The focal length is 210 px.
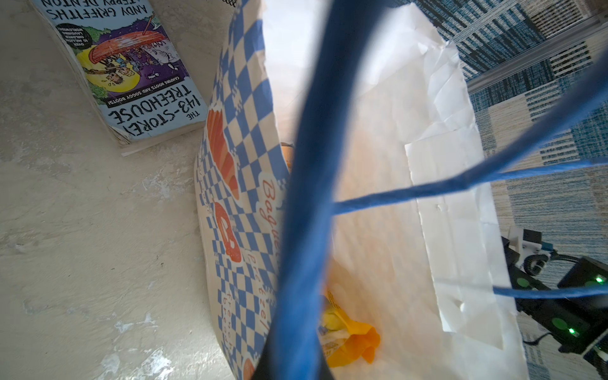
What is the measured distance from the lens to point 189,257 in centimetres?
30.0

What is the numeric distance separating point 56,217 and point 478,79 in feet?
3.507

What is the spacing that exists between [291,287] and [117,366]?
11.61 inches

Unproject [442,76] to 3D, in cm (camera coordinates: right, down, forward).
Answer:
(13.2, -8.8, 18.6)

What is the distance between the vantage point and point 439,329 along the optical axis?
21.6 centimetres

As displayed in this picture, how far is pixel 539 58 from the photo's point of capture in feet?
1.970

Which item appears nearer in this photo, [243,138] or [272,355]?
[272,355]

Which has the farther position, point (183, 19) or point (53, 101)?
point (183, 19)

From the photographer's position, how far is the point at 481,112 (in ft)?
2.346

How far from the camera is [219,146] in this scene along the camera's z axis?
160 millimetres

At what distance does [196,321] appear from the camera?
0.951ft

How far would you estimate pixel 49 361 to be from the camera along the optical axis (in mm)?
223

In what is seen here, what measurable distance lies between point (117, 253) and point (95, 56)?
231 millimetres

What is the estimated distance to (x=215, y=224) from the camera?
0.217 metres

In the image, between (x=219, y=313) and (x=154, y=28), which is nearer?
(x=219, y=313)

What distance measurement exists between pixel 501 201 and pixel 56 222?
3.303 ft

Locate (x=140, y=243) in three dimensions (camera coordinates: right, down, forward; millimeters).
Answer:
(-197, 73, 277)

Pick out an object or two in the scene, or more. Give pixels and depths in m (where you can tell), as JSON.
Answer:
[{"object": "blue cord handle", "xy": [306, 197]}, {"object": "book", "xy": [131, 75], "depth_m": 0.283}]
